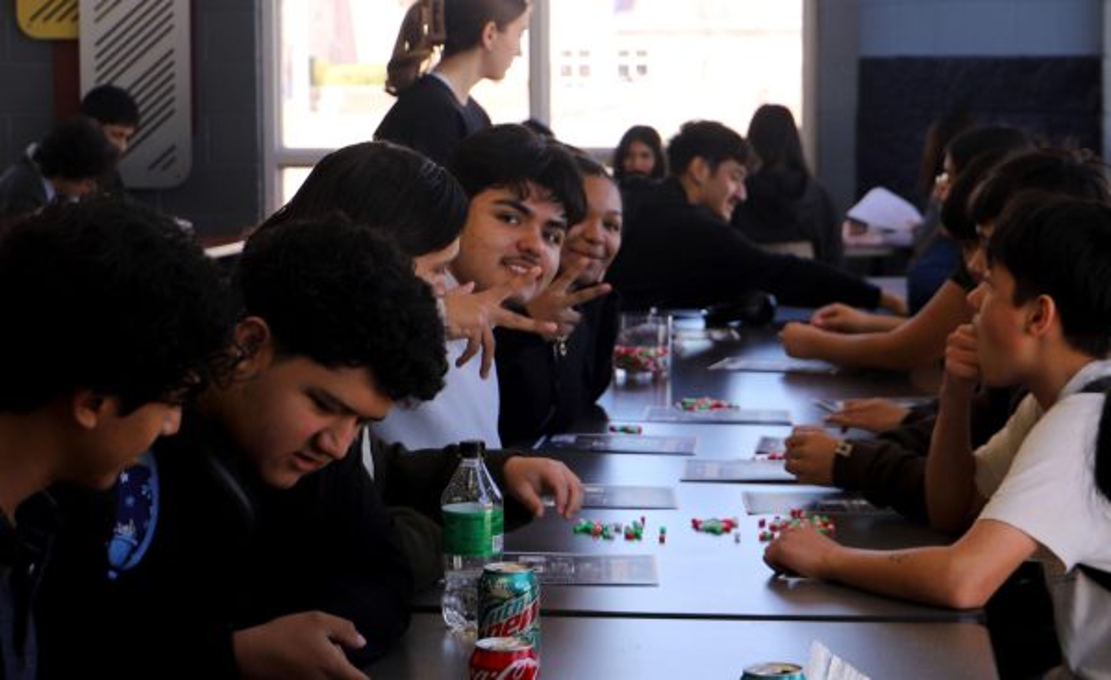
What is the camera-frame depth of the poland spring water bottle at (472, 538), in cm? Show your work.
Opposite edges: (471, 440), (471, 636)
Real span across the line of sight ≈ 22.7 cm
Span in the image = 636 − 440 = 196 px
Focal length ≈ 1800 px
Distance from the camera = focal length × real span ÷ span in the image = 1800 × 22.7 ÷ 196 = 208.5 cm
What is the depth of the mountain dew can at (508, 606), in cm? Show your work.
Opposite edges: (486, 565), (537, 652)
Real span across the line of sight ≈ 10.1 cm
Span in the image = √((537 − 486)² + (652 − 565)²) = 101 px
Distance from the camera = focal length × real span ÷ span in the image = 1800 × 10.1 ÷ 101 = 180.0 cm
